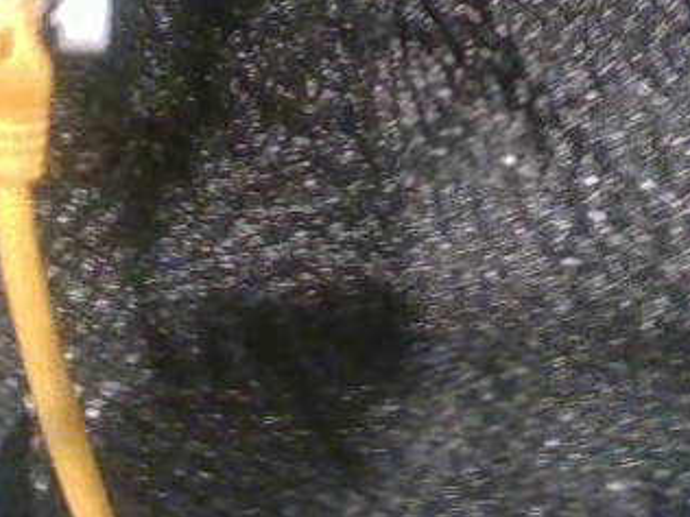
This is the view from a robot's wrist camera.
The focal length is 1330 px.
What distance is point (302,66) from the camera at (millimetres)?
447 mm
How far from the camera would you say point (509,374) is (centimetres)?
43.0 cm
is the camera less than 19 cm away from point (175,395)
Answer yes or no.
No
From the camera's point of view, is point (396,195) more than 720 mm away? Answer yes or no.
No
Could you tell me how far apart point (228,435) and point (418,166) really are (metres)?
0.106 m
